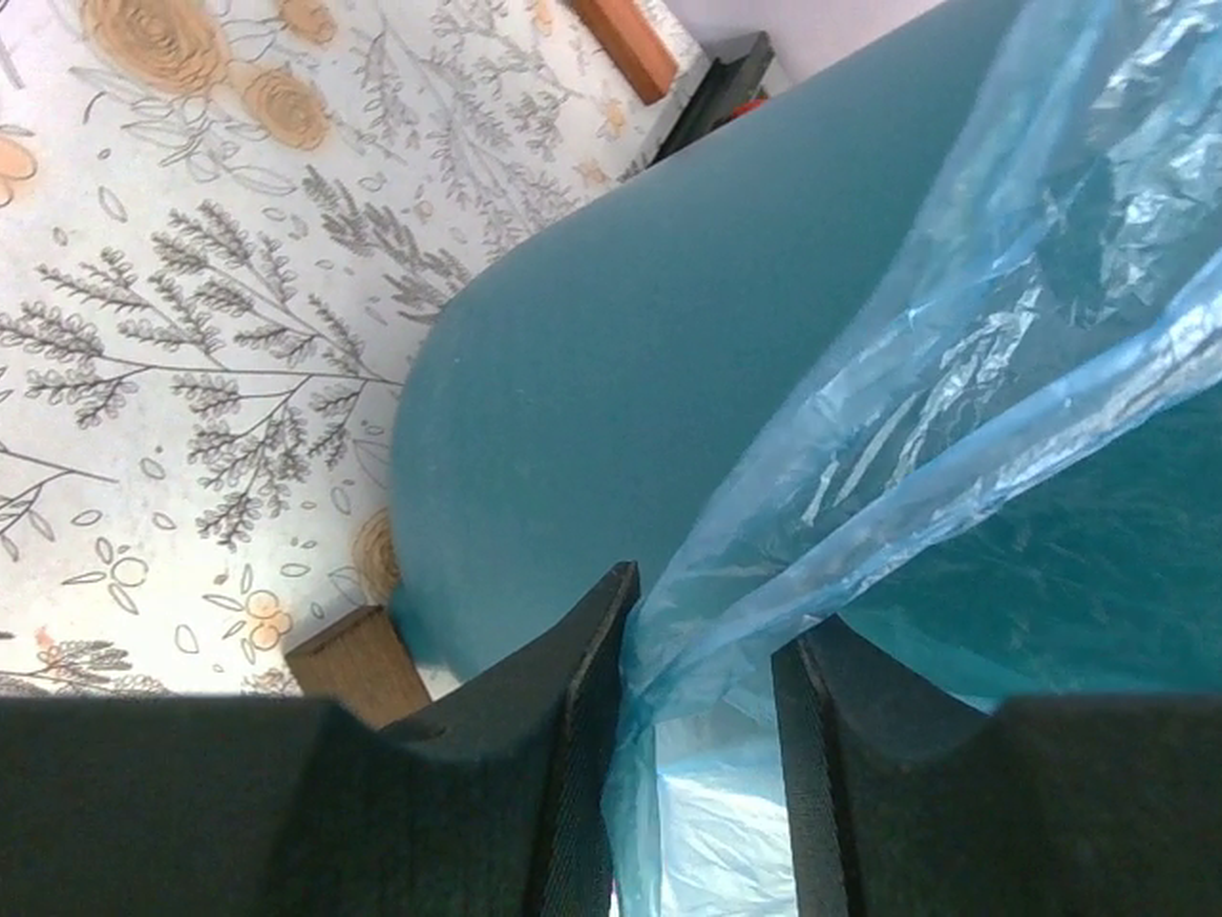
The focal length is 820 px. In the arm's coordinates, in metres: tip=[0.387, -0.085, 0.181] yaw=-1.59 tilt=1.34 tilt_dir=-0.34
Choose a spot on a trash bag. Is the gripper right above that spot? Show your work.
Trash bag: pixel (1133, 467)
Going straight down, the gripper lands at: (255, 629)
Error right in the image ~ 0.009 m
Error up in the image ~ 0.009 m
Image right, in the arm's axes = (cos(yaw), sin(yaw)) = (cos(-1.59), sin(-1.59)) = (-0.019, -1.000)
Image up, in the arm's axes = (-sin(yaw), cos(yaw)) = (1.000, -0.019)
Move = error right * image right + error up * image up = 0.009 * (-0.019, -1.000) + 0.009 * (1.000, -0.019) = (0.009, -0.009) m
Target = tip + move = (0.387, -0.085) + (0.009, -0.009) = (0.396, -0.094) m
Length of the move = sqrt(0.009**2 + (-0.009)**2) = 0.013 m
Lined up (within 0.02 m)? 0.013 < 0.02, so yes
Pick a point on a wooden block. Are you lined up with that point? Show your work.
Wooden block: pixel (352, 667)
Going straight down, the gripper lands at: (255, 629)
Error right in the image ~ 0.025 m
Error up in the image ~ -0.011 m
Image right, in the arm's axes = (cos(yaw), sin(yaw)) = (cos(-1.59), sin(-1.59)) = (-0.019, -1.000)
Image up, in the arm's axes = (-sin(yaw), cos(yaw)) = (1.000, -0.019)
Move = error right * image right + error up * image up = 0.025 * (-0.019, -1.000) + (-0.011) * (1.000, -0.019) = (-0.011, -0.025) m
Target = tip + move = (0.387, -0.085) + (-0.011, -0.025) = (0.376, -0.110) m
Length of the move = sqrt((-0.011)**2 + (-0.025)**2) = 0.027 m
Lined up (within 0.02 m)? 0.027 >= 0.02, so no
